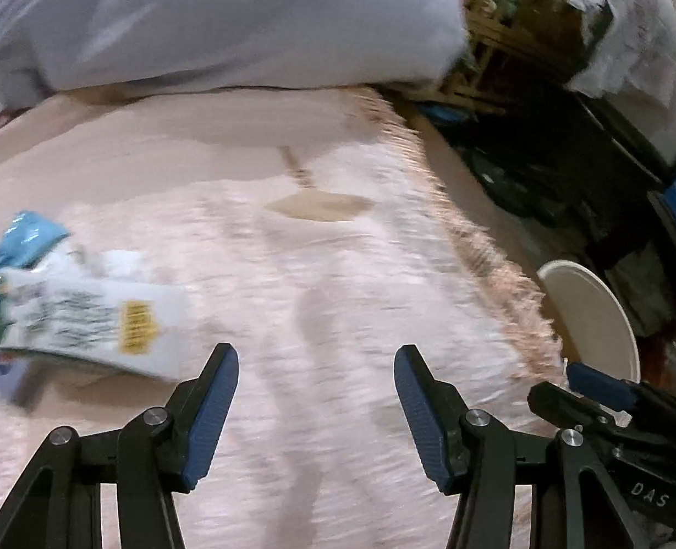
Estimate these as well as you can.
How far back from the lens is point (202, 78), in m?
Point (202, 78) lies at roughly 0.249 m from the camera.
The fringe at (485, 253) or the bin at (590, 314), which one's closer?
From the camera's viewpoint, the closer of the bin at (590, 314) and the fringe at (485, 253) is the fringe.
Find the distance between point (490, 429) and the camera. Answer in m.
Point (490, 429) is at a depth of 0.072 m.
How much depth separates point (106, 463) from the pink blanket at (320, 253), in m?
The difference in camera distance, the pink blanket at (320, 253) minus point (106, 463), is 0.169 m.
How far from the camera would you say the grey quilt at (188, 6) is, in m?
The range from the camera to the grey quilt at (188, 6) is 0.180 m.
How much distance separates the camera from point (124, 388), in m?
Measured from the camera, point (124, 388) is 0.161 m away.
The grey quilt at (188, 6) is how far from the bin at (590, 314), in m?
As the crow flies, the bin at (590, 314) to the grey quilt at (188, 6) is 0.668 m.
